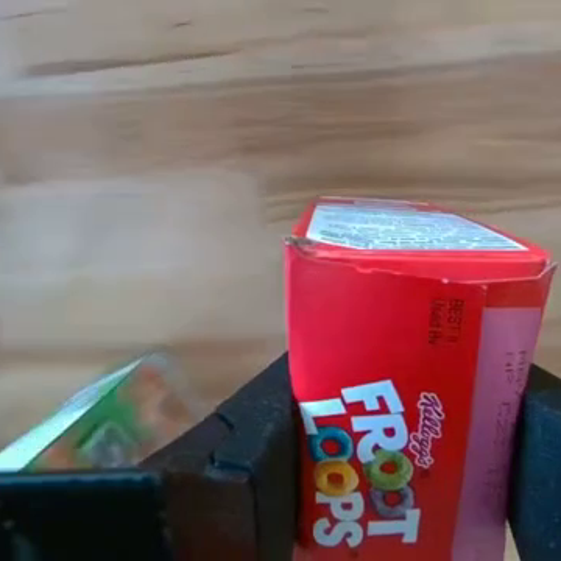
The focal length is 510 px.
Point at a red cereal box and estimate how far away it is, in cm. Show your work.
Location: (412, 366)
Edges: (290, 379), (525, 379)
Size in pixels = 525 - 290 = 235 px
Real size: about 3.6 cm
Distance from the camera = focal length * real size / size in pixels = 510 * 3.6 / 235 = 7.8 cm
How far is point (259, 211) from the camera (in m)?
0.23
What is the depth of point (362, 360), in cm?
7.4
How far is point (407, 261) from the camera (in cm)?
7.1
